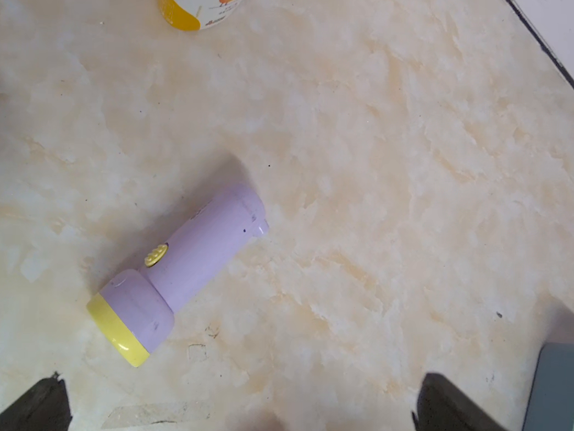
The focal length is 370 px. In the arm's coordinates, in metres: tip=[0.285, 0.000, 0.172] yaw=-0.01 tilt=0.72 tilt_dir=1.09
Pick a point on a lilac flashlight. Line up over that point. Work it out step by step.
Lilac flashlight: at (135, 306)
Where the gripper would land: (158, 323)
Error right in the picture ≈ -0.013 m
Error up in the picture ≈ 0.010 m
Picture right, in the arm's axes = (cos(yaw), sin(yaw)) = (cos(-0.01), sin(-0.01)) = (1.000, -0.010)
Picture up, in the arm's axes = (-sin(yaw), cos(yaw)) = (0.010, 1.000)
Move = error right × picture right + error up × picture up = -0.013 × (1.000, -0.010) + 0.010 × (0.010, 1.000) = (-0.013, 0.010) m
Target = tip + move = (0.285, 0.000) + (-0.013, 0.010) = (0.272, 0.010) m
Distance to move = √((-0.013)² + 0.010²) = 0.016 m
Lined up before moving (within 0.02 m)? 0.016 < 0.02, so yes
